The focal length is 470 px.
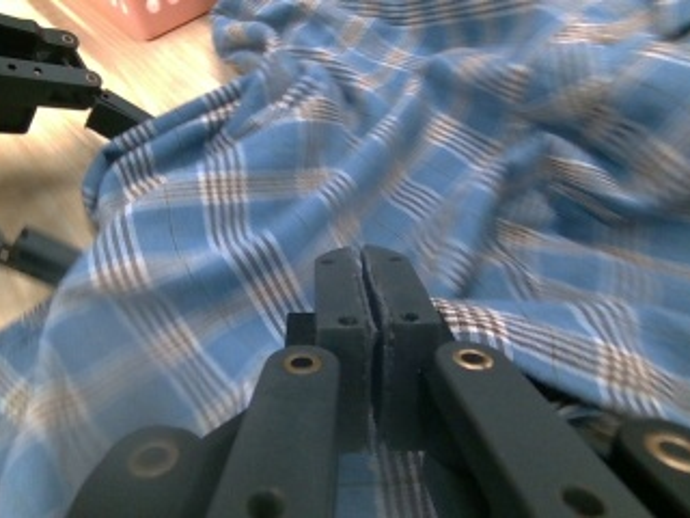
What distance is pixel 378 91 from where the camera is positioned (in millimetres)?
229

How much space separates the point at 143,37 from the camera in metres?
0.308

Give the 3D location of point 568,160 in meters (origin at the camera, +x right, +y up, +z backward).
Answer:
(0.089, 0.040, -0.194)

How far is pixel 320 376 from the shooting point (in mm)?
68

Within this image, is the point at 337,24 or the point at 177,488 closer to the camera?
the point at 177,488

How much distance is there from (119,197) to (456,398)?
18.1 centimetres

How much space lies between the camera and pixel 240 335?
0.525ft

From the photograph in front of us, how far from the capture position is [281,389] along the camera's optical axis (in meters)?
0.065

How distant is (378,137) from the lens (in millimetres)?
201

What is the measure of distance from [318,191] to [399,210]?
37mm

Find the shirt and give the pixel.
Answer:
(507, 162)

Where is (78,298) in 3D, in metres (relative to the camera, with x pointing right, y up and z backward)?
(-0.087, -0.013, -0.147)

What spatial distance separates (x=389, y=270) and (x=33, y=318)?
16.0cm

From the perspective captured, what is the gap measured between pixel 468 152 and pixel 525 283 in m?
0.067

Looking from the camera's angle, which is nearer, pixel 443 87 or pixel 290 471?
pixel 290 471

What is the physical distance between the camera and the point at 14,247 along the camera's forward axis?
16.9cm

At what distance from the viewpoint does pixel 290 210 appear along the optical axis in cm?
17.9

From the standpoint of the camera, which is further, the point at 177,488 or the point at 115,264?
the point at 115,264
